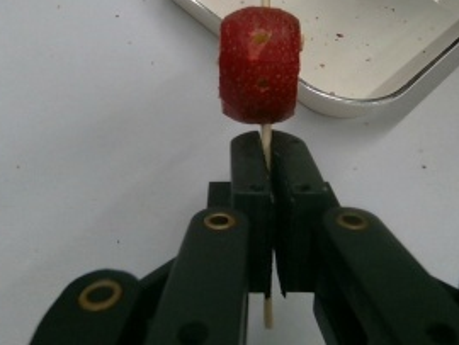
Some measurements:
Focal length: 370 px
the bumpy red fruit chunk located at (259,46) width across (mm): 17
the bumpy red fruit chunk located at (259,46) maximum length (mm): 25
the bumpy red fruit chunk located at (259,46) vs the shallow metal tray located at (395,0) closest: bumpy red fruit chunk
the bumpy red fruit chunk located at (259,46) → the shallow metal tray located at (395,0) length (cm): 16.8
